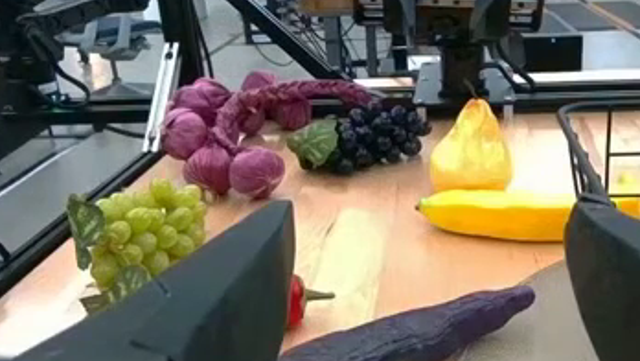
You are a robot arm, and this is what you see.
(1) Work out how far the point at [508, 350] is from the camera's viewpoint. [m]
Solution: approx. 0.344 m
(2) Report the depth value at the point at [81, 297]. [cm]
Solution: approx. 45.1 cm
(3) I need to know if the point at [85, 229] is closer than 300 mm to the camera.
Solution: no
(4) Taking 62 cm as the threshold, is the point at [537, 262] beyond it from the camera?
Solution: no
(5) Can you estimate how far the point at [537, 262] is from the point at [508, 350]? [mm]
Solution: approx. 103 mm
